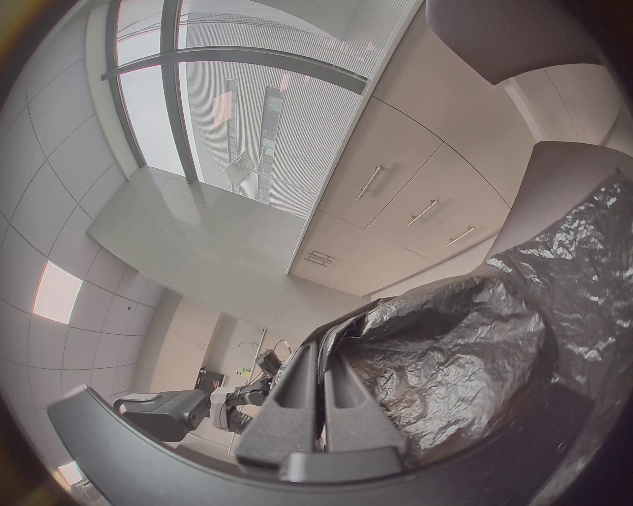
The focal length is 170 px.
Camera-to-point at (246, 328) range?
250 centimetres.
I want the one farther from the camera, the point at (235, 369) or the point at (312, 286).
The point at (235, 369).
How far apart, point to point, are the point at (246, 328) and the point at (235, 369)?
68 centimetres.
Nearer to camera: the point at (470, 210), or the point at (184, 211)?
The point at (470, 210).
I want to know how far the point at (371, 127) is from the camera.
36 centimetres.
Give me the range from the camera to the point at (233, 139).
100 centimetres.
